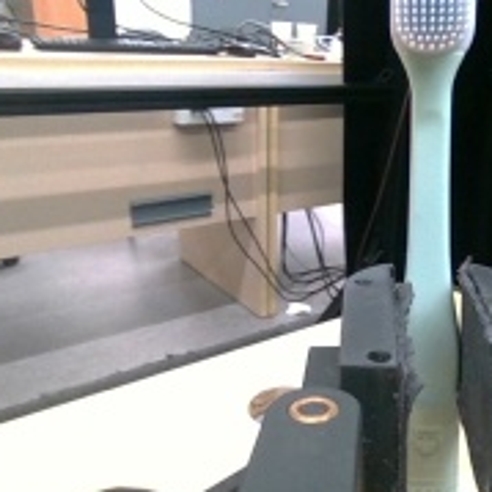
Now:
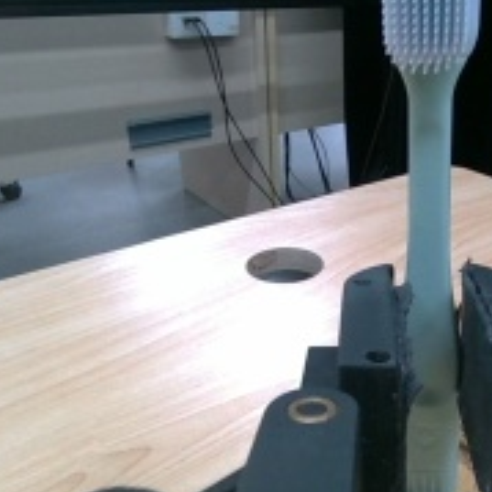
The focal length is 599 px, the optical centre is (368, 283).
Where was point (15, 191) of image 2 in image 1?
[13, 259]
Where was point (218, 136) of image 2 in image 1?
[218, 215]
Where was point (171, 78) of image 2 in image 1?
[175, 160]
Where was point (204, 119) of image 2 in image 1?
[205, 199]
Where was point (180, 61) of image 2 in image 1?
[184, 145]
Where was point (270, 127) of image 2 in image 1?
[269, 207]
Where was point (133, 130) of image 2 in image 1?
[135, 209]
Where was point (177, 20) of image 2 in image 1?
[184, 108]
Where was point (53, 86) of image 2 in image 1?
[61, 168]
